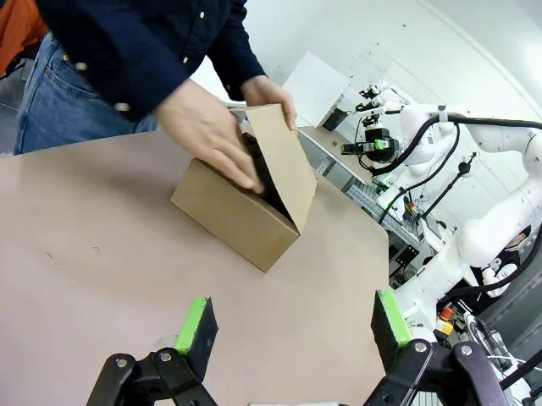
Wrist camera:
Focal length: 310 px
Of pixel (513, 330) and pixel (199, 255), nearest the camera position is pixel (199, 255).
Between pixel (170, 380) and pixel (400, 252), the one that lies farther from the camera is pixel (400, 252).
Depth comparison of pixel (240, 287) and pixel (32, 202): the farther is pixel (240, 287).
From the lens, pixel (43, 186) is about 30.5 centimeters away.
